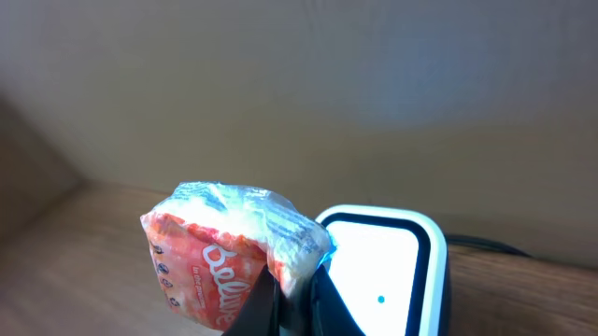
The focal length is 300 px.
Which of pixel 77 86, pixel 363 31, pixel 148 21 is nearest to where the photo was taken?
pixel 363 31

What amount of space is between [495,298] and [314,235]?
19.6 centimetres

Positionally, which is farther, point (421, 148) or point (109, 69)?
point (109, 69)

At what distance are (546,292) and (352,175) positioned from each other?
154 mm

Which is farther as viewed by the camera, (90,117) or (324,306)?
(90,117)

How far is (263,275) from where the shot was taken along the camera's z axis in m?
0.082

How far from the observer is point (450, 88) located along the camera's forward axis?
167 millimetres

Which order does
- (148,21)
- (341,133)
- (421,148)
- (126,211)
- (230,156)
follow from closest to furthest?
(421,148) → (341,133) → (148,21) → (230,156) → (126,211)

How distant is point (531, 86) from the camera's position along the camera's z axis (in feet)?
0.483

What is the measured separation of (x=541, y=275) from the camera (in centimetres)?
21.2

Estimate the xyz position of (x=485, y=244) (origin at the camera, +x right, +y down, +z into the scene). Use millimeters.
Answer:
(149, 61, 236)

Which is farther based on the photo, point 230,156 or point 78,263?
point 78,263

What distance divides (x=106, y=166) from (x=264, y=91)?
51.3 cm

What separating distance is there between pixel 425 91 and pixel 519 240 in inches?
5.35

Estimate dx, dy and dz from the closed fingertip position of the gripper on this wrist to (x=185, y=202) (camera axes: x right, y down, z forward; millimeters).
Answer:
(-38, -23, 8)

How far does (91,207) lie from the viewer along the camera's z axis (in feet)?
2.017

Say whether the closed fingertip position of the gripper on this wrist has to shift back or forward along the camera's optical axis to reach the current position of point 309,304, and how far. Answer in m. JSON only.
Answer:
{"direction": "back", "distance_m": 0.018}

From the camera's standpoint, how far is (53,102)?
19.92 inches

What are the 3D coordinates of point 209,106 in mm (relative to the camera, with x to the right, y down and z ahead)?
(-84, -58, 295)

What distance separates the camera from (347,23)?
0.172 metres

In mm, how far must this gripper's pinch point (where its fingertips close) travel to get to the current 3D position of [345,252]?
101

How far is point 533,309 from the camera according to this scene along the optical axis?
0.651 ft

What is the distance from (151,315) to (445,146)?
0.332 m

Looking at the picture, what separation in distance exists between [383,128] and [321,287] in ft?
0.510

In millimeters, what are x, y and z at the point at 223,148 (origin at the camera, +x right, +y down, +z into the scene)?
(-80, -20, 336)

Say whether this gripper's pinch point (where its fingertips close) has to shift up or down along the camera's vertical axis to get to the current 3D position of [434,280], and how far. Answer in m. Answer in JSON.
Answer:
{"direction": "down", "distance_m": 0.024}

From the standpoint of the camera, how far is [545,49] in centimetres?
13.5
